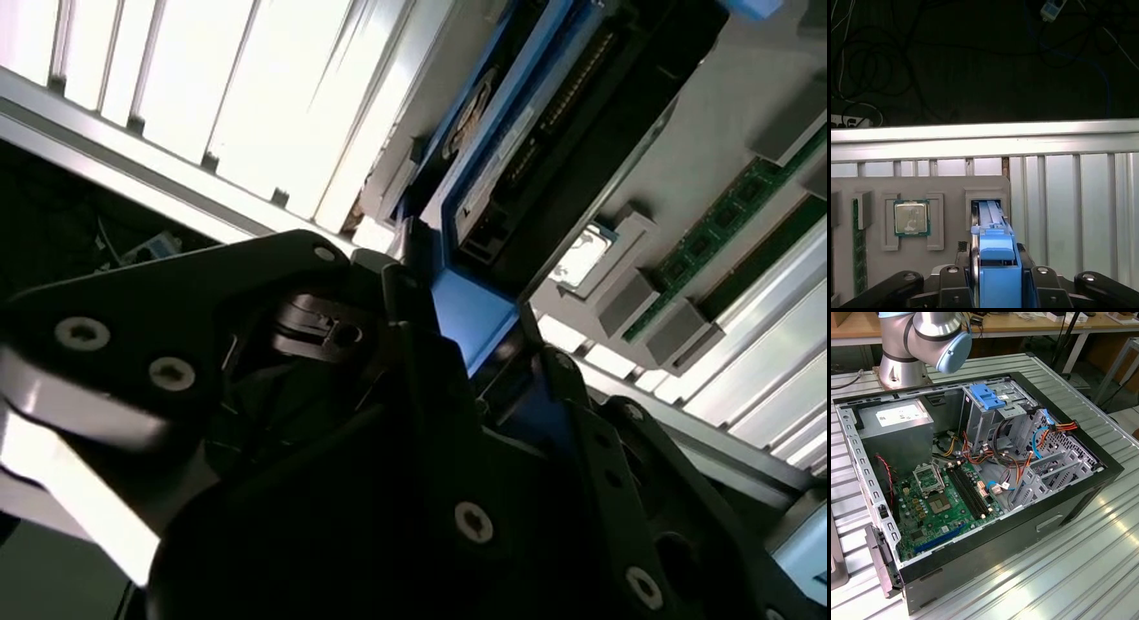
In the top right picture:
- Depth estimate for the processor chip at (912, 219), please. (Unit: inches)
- 10.2in
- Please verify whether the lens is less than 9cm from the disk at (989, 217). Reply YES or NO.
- NO
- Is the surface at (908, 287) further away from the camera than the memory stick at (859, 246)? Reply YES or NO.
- NO
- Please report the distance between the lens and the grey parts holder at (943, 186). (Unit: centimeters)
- 27.2cm
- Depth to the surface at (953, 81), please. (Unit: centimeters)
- 110.6cm
